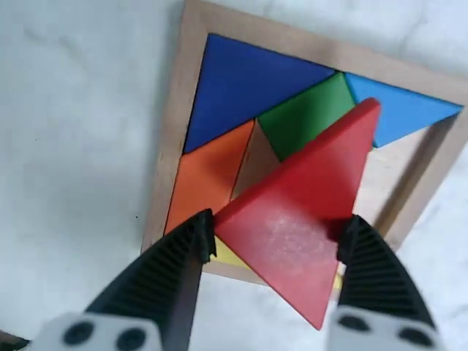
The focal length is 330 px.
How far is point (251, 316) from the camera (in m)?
0.213
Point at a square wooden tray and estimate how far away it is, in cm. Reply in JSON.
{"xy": [170, 156], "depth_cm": 16.0}
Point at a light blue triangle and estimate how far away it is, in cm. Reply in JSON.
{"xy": [402, 110], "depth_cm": 14.6}
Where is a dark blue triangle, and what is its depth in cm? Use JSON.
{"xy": [245, 83], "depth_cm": 14.4}
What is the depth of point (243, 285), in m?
0.200
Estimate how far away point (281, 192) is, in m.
0.127
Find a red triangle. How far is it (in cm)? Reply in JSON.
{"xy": [300, 212], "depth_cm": 13.1}
